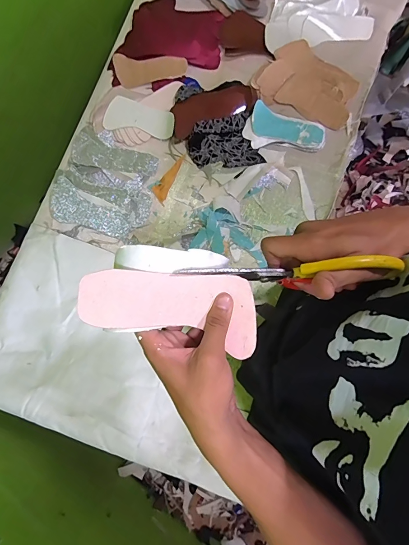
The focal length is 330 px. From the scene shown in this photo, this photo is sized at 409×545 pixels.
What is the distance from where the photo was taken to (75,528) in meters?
0.801

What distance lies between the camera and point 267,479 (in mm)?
284

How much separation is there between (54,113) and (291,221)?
0.973 meters

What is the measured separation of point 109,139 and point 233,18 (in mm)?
414

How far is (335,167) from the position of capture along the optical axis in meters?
0.736

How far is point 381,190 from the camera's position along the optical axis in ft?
4.975

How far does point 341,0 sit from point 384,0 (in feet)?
0.405

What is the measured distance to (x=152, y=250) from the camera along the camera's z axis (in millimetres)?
293

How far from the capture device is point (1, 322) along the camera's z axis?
2.162 ft

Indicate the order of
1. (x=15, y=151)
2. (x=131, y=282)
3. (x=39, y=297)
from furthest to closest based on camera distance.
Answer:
(x=15, y=151), (x=39, y=297), (x=131, y=282)

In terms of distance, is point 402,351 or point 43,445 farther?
point 43,445

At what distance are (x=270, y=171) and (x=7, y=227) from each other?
1.179 m

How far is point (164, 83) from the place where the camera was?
750 mm

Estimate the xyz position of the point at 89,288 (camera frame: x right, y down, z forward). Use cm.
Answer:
(-9.8, 1.4, 27.7)

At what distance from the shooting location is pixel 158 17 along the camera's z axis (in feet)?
2.537

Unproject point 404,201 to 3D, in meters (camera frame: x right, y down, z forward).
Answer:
(0.931, -0.329, 1.512)

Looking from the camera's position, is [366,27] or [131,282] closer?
[131,282]

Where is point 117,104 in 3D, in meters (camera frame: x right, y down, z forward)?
(-0.192, -0.369, 0.715)

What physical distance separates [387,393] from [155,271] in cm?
21.0

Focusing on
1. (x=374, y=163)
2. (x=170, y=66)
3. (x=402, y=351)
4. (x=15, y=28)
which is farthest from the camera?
(x=374, y=163)

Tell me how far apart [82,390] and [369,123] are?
66.87 inches

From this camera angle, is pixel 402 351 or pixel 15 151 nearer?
pixel 402 351

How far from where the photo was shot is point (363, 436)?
253 millimetres
